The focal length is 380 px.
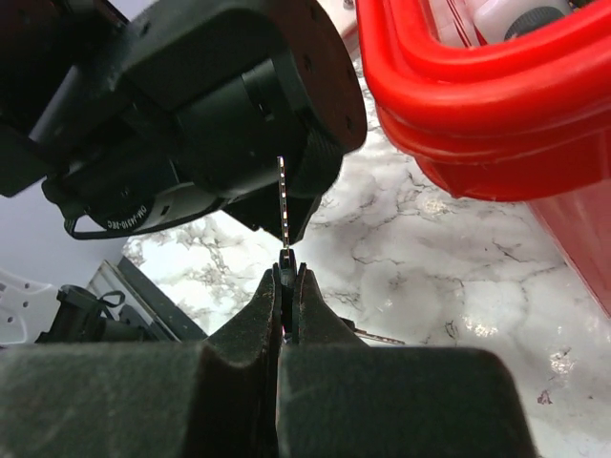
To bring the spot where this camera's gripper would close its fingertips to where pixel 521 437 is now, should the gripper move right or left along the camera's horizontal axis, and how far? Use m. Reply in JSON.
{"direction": "right", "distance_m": 0.023}

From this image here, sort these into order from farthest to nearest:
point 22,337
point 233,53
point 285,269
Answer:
point 22,337
point 285,269
point 233,53

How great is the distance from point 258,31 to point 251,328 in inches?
3.06

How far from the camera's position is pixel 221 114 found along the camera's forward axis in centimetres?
11.9

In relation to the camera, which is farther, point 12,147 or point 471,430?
point 12,147

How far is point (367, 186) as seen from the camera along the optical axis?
15.39 inches

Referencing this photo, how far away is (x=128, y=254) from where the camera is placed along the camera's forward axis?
684 mm

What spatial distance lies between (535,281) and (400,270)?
3.99 inches

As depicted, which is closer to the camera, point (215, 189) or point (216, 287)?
point (215, 189)

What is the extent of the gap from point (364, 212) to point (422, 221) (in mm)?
65

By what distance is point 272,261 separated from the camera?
0.427 m

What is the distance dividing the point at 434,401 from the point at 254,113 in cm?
10.3

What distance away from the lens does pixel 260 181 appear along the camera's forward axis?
0.448ft

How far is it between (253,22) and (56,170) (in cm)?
8.1

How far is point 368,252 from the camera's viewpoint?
35.1cm

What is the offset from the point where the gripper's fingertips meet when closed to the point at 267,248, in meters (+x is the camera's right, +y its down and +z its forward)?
(-0.041, 0.001, 0.295)

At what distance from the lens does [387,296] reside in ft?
1.040

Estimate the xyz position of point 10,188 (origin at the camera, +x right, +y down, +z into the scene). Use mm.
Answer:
(-105, -15, 131)

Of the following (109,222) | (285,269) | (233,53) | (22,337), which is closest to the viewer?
(233,53)

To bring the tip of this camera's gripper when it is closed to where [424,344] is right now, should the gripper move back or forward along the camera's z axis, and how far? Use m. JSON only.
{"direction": "forward", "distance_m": 0.130}

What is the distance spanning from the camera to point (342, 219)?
39.0cm

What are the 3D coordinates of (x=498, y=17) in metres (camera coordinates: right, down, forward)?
(0.120, -0.134, 0.232)

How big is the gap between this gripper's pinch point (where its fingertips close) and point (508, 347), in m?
0.177

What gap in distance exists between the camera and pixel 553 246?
0.255m

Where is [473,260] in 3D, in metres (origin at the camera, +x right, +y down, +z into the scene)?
(0.126, 0.023, 0.286)

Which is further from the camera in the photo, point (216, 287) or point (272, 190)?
point (216, 287)

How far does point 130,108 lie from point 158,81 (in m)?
0.012
